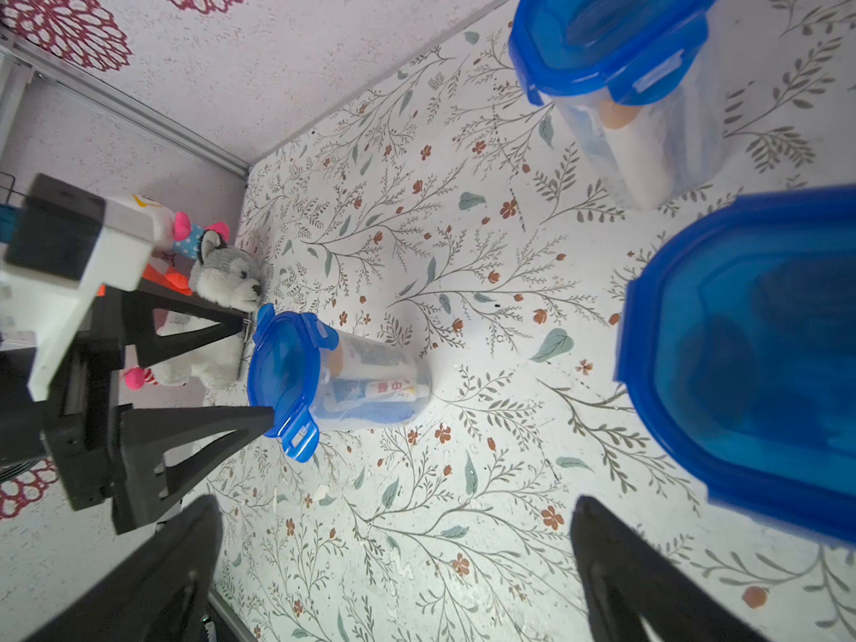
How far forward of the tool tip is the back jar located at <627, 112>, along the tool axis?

5.1 inches

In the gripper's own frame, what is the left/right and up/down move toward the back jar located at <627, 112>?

4.2 inches to the right, then 3.6 inches up

